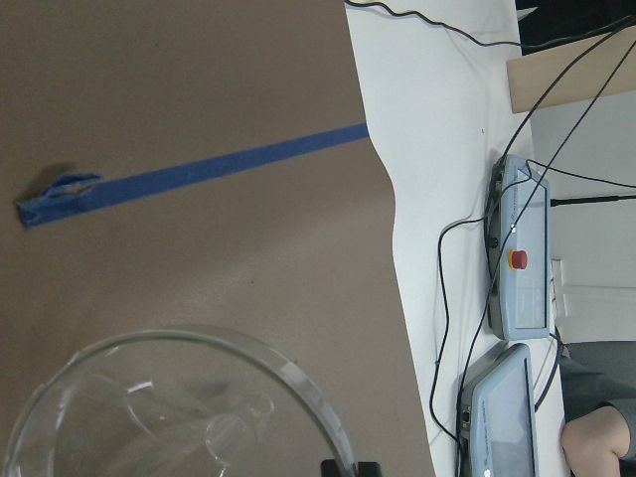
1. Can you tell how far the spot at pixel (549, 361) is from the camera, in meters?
0.949 meters.
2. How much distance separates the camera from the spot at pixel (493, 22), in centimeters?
76.9 centimeters.
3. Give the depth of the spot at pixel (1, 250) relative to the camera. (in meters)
0.162 meters.
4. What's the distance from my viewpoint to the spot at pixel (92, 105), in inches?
7.3 inches.
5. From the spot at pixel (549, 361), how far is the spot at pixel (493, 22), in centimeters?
66.3 centimeters.
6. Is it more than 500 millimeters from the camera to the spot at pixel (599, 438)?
Yep.
